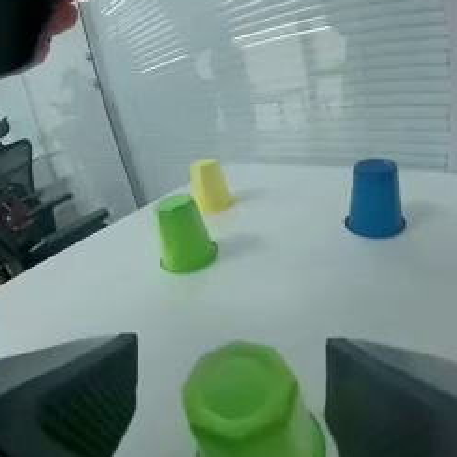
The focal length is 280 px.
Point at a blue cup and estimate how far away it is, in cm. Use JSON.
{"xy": [375, 200], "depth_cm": 29.1}
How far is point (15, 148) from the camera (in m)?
1.661
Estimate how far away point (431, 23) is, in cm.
35.1
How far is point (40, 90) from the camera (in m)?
1.394
